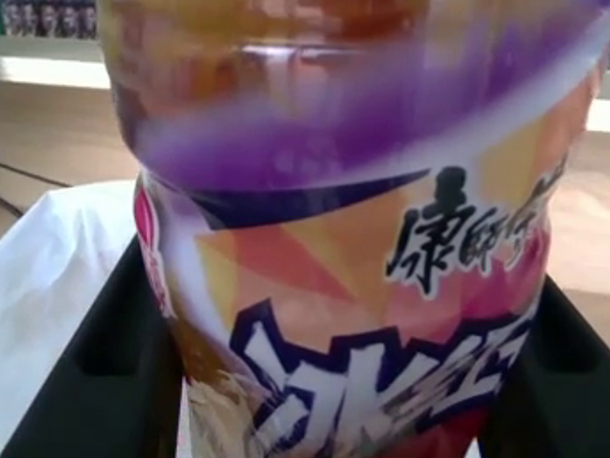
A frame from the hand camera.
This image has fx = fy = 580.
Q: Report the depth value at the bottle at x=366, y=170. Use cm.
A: 5.9cm
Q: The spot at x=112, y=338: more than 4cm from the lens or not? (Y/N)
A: Y
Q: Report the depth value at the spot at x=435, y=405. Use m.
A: 0.079m
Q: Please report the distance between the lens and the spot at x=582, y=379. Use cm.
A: 7.9cm
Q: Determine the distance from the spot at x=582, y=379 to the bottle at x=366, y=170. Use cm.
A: 4.5cm
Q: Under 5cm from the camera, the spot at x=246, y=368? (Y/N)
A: N
